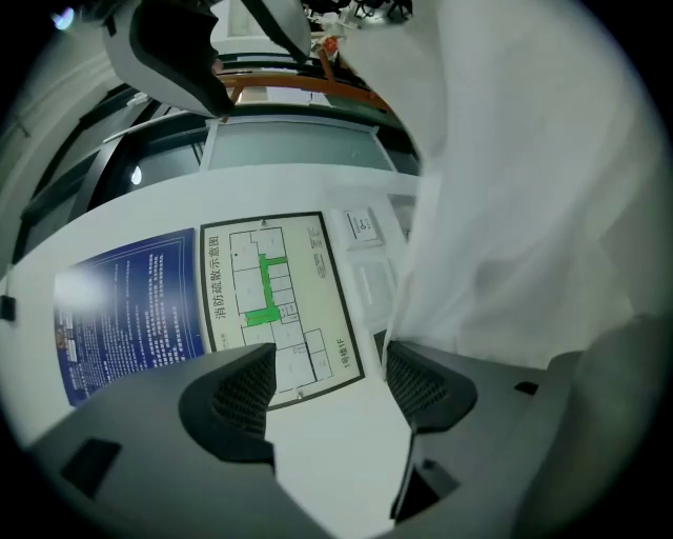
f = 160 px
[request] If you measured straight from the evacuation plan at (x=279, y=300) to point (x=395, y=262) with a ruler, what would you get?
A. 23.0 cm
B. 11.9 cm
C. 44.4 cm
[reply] A. 23.0 cm
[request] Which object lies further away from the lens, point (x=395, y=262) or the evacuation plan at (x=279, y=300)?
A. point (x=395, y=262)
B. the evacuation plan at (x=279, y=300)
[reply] A. point (x=395, y=262)
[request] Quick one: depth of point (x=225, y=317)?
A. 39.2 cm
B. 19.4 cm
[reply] B. 19.4 cm
